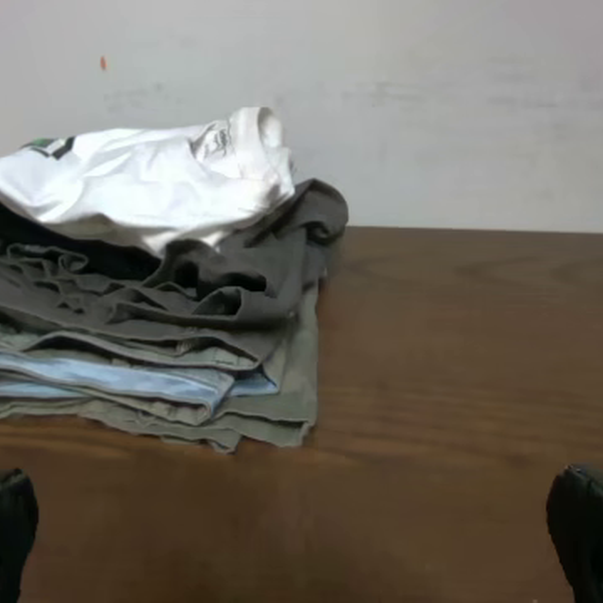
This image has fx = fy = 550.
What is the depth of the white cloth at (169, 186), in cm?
38.6
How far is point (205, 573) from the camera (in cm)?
26.0
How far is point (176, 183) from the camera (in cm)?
38.1
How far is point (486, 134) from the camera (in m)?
0.572
